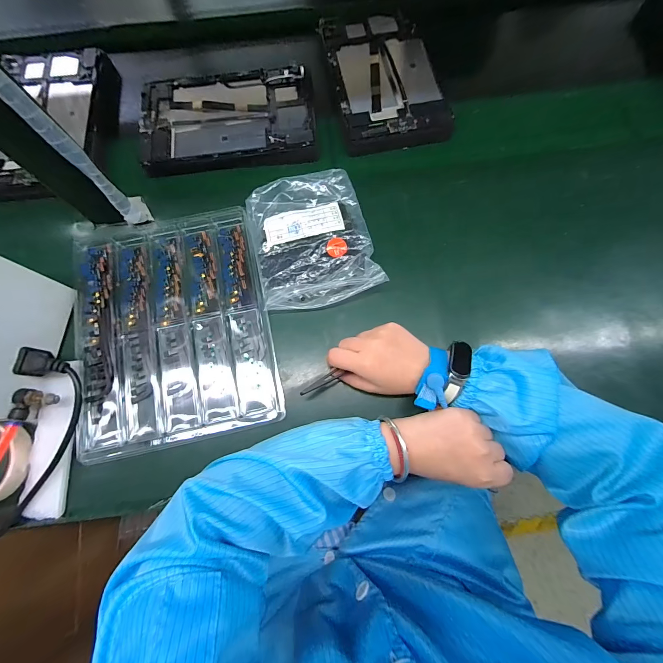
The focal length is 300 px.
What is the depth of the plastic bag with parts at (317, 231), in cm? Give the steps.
Opposite edges: (303, 174), (329, 305)
Real span ~ 16.5 cm
Apparent span = sqrt((329 - 303)**2 + (305 - 174)**2) = 134 px
Depth = focal length * real span / apparent span = 300 * 16.5 / 134 = 36.9 cm
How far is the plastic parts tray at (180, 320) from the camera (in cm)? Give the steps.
Opposite edges: (181, 217), (181, 442)
Real span ~ 26.5 cm
Apparent span = 442 - 217 = 225 px
Depth = focal length * real span / apparent span = 300 * 26.5 / 225 = 35.3 cm
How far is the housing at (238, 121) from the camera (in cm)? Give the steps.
Opposite edges: (138, 130), (314, 112)
Real span ~ 24.9 cm
Apparent span = sqrt((314 - 138)**2 + (130 - 112)**2) = 177 px
Depth = focal length * real span / apparent span = 300 * 24.9 / 177 = 42.2 cm
